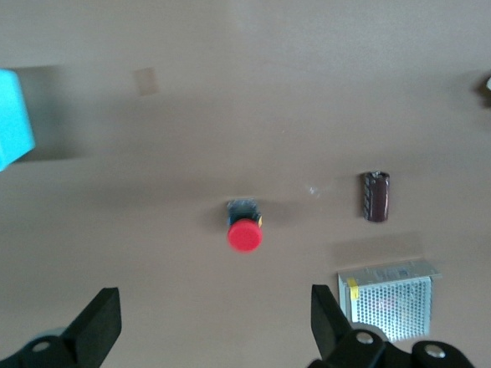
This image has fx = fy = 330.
Operator: Ignoring left-right and up-down, how far ahead of the fingers along the gripper's axis is the blue box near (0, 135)? Answer in inches. Reply in plain English.
Robot: The approach depth from the fingertips to the blue box is about 7.1 in.
Operator: Ignoring left-right and up-down, how far ahead of the fingers along the gripper's axis is the red button? Answer in inches. Reply in plain English.
Robot: The approach depth from the fingertips to the red button is about 8.1 in.
Operator: Which way, and how far, should the hand shift sideways to be centered on the blue box? Answer in inches. Reply in plain English.
Robot: The left/right displacement of the blue box relative to the tool tip is 9.4 in left.
Operator: Up or down relative to the camera picture to get the arm pointing at the blue box? Reply in plain English.
Robot: In the camera picture, the vertical way to aim at the blue box is up.
